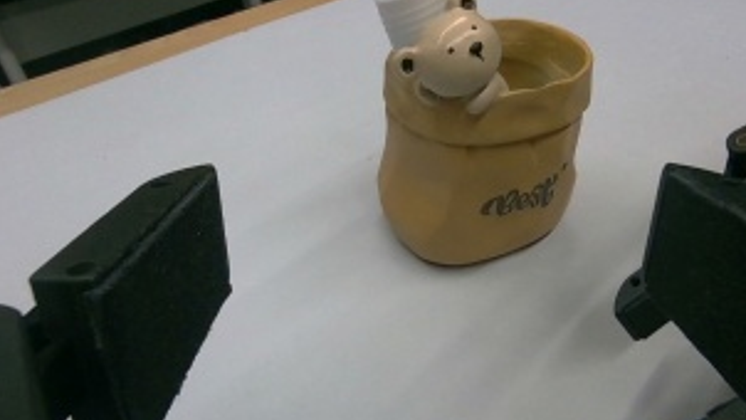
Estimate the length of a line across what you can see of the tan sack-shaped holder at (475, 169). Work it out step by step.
Real span ≈ 7.3 cm
Edge pixels: (386, 136), (573, 147)
Span in pixels = √((573 − 386)² + (147 − 136)²) = 187 px
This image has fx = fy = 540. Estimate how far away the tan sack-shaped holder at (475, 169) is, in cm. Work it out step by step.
Distance = focal length × real span ÷ span in pixels = 540 × 7.3 ÷ 187 = 21.1 cm
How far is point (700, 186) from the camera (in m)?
0.088
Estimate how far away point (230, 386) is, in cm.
18.8
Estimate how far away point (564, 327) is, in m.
0.201
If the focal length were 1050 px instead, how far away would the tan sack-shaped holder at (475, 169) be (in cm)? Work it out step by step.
Distance = focal length × real span ÷ span in pixels = 1050 × 7.3 ÷ 187 = 41.0 cm
